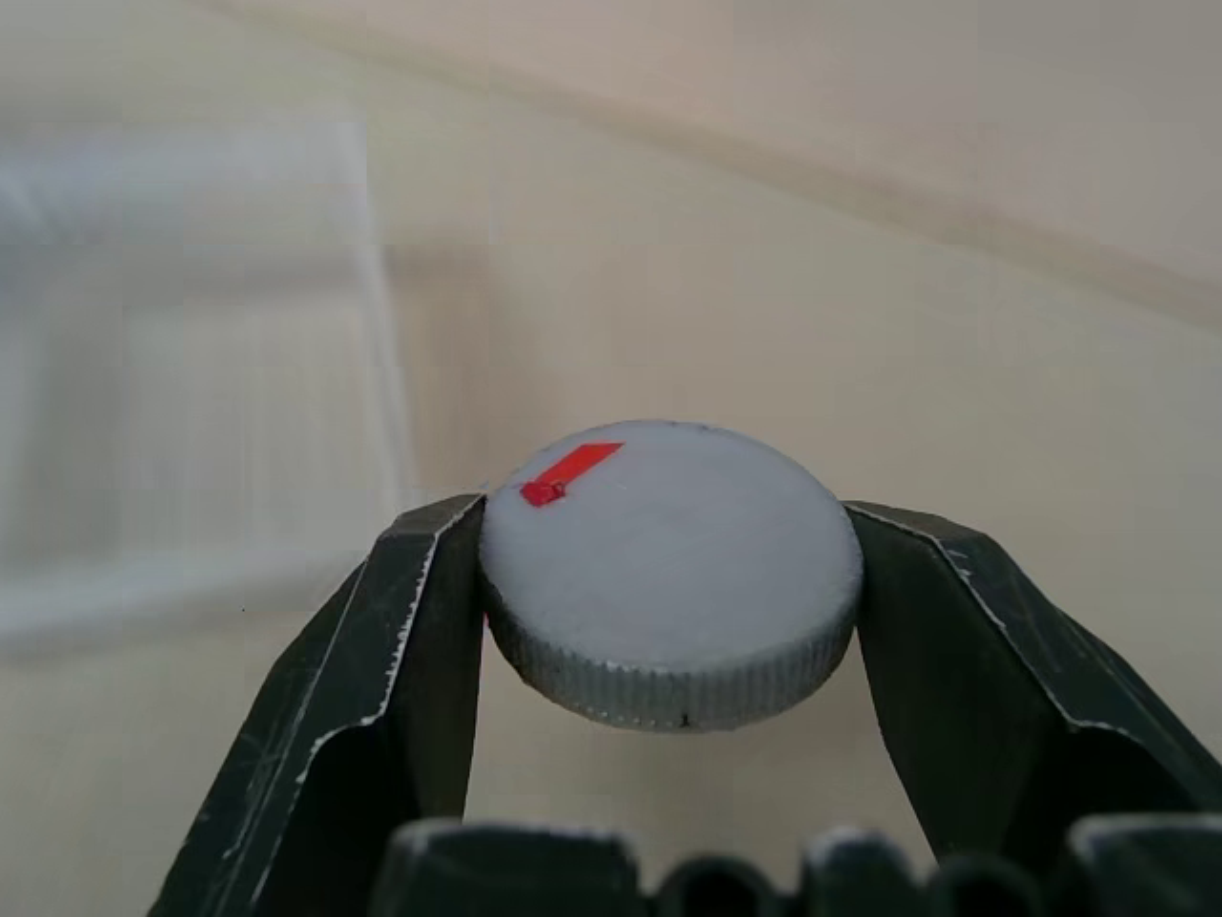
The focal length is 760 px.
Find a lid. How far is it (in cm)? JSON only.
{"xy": [669, 568], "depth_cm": 8.7}
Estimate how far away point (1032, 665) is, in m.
0.062
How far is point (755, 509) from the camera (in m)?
0.095
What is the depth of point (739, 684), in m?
0.076
